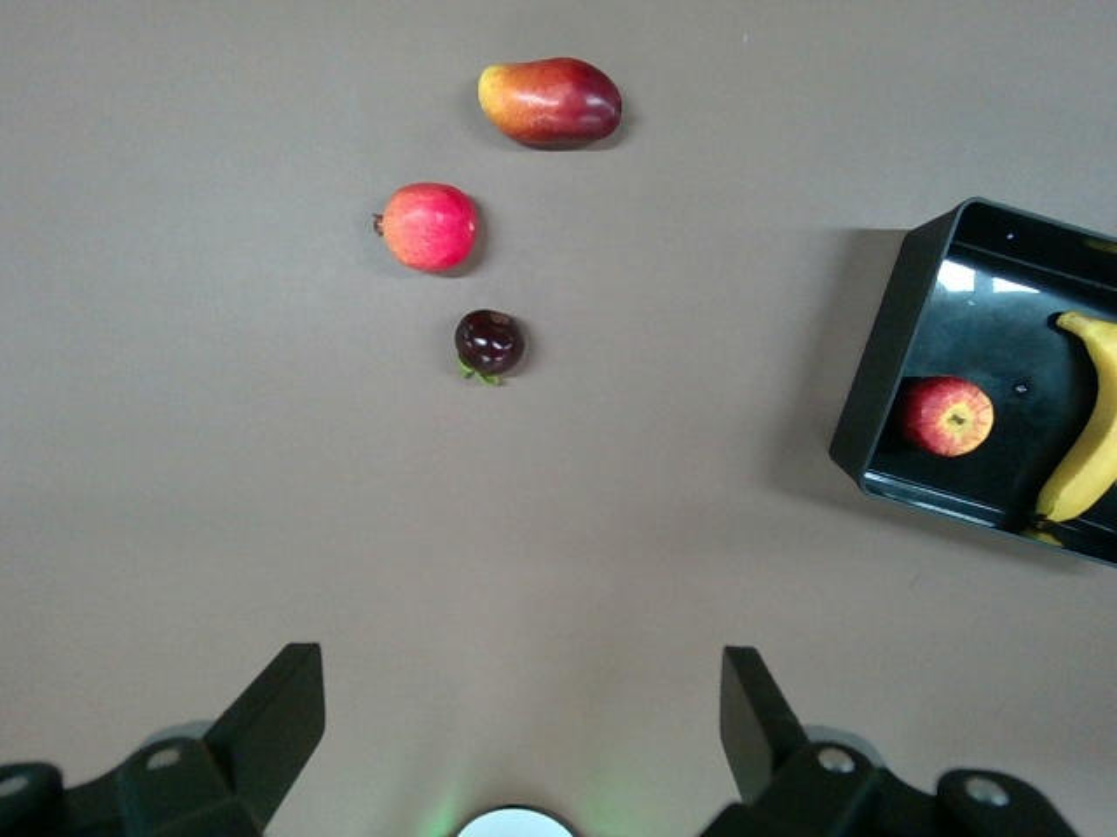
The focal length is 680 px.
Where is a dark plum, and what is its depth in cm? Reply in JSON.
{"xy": [489, 342], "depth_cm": 58.3}
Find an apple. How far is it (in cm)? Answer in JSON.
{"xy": [950, 419], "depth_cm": 56.6}
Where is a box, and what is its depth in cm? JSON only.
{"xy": [889, 349], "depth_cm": 56.1}
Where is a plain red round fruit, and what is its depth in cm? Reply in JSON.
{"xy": [428, 227], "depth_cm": 55.4}
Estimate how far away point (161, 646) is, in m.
0.70
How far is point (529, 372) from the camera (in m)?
0.64
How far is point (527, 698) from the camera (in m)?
0.69
